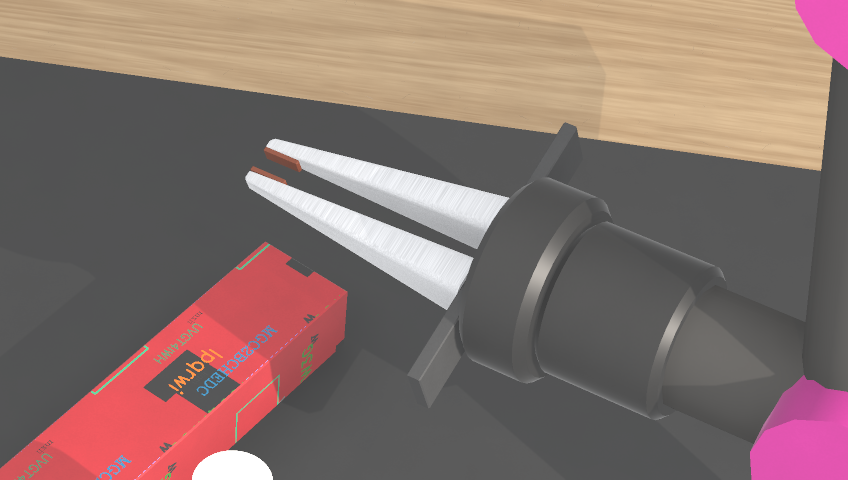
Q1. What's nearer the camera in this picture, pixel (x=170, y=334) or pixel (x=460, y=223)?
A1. pixel (x=460, y=223)

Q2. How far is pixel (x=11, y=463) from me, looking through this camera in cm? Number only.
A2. 111.5

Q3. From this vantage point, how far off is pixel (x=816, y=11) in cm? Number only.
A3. 84.2

